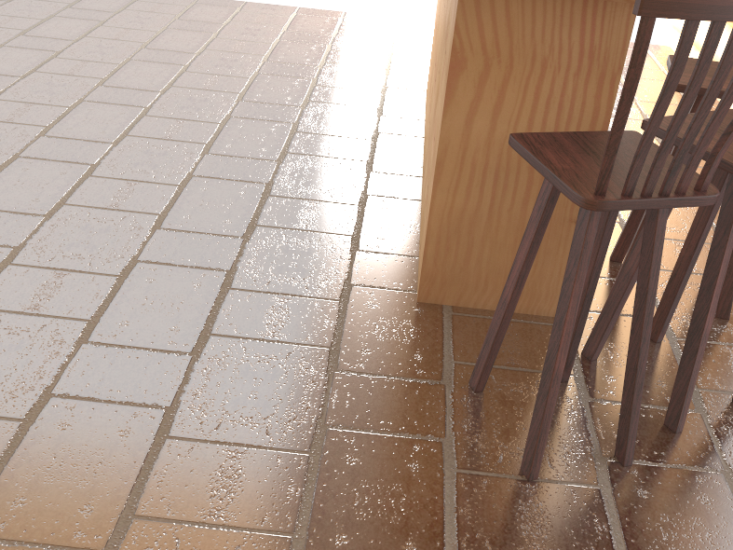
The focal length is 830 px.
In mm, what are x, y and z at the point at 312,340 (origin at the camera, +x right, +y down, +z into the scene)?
(-183, 222, 2790)

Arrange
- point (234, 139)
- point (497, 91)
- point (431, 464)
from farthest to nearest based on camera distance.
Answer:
point (234, 139)
point (497, 91)
point (431, 464)

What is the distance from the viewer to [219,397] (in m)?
2.49

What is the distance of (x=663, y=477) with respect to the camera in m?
2.35

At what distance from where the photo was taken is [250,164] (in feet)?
13.2

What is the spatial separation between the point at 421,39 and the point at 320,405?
4.44 m

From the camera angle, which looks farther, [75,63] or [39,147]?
[75,63]

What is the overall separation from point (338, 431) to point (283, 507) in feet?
1.11

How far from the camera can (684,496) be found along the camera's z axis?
7.51ft

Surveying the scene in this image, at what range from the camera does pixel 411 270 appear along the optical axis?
326cm

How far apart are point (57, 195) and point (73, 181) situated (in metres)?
0.15

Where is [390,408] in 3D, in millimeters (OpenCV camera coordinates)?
(74, 409, 2515)

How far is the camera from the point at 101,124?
4.30 m

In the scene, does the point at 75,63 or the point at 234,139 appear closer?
the point at 234,139

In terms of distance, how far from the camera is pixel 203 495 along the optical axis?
215 centimetres

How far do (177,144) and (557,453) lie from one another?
2.59 meters

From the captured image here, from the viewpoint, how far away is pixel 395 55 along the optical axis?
19.3 ft

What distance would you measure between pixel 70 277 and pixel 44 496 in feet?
3.59

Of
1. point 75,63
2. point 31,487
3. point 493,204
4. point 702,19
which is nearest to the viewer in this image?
point 702,19

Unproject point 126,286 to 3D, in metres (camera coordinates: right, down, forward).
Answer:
(-0.87, 0.04, 2.98)

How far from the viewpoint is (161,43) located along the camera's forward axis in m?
5.65

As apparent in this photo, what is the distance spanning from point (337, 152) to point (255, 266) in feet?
4.09

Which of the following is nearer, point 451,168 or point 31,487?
point 31,487
